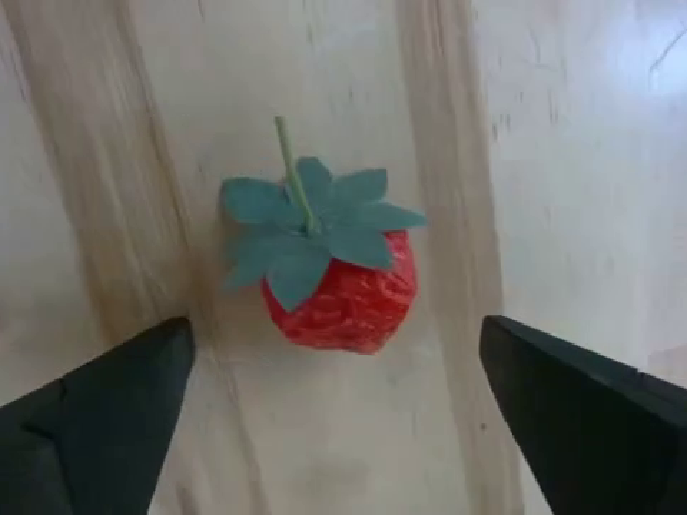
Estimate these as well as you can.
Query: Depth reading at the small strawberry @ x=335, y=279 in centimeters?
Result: 9.4
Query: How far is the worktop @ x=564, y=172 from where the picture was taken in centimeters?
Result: 12.0
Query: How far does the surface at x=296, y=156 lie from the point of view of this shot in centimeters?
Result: 10.1
